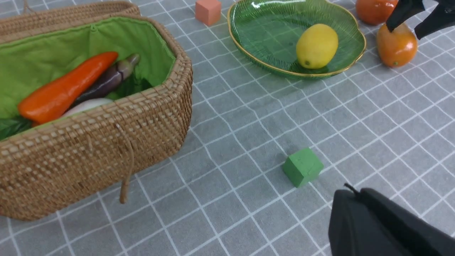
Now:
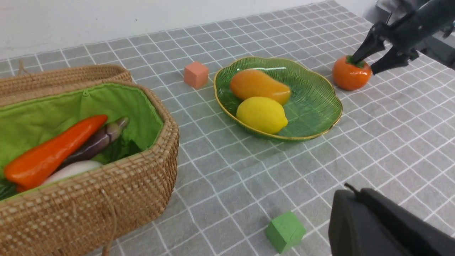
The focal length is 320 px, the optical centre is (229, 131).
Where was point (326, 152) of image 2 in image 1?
[346, 89]
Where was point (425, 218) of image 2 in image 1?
[446, 156]
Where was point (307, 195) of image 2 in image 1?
[326, 133]
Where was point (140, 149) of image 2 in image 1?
[153, 86]
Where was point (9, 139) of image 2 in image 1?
[20, 77]
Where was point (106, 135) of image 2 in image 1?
[118, 72]
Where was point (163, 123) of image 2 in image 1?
[175, 58]
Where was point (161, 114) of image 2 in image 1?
[173, 48]
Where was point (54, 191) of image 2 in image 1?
[68, 125]
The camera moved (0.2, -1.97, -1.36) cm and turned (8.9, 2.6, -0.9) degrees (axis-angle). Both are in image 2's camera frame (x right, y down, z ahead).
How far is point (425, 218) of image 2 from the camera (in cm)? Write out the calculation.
Same point in image 1: (446, 156)
Lens distortion: small
With the camera's turn undone = (446, 156) rotated by (-8.9, -2.6, 0.9) degrees = (430, 209)
Parallax in y = 209 - 218 = -9 px, too small to triangulate
Depth ≈ 50.2 cm
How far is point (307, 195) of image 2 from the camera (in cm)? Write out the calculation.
Same point in image 1: (326, 133)
Lens distortion: small
With the camera's turn undone = (326, 133) rotated by (-8.9, -2.6, 0.9) degrees = (311, 184)
Parallax in y = 184 - 195 = -11 px
Pixels from centre = 184 - 131 = 53 px
Depth = (focal length · move down - pixels from centre · move ahead) / parallax = (320 · (-1.97) - 53 · (-1.36)) / (-11) = (-630.4 - (-72.08)) / (-11) = -558.32 / (-11) = 50.8 cm
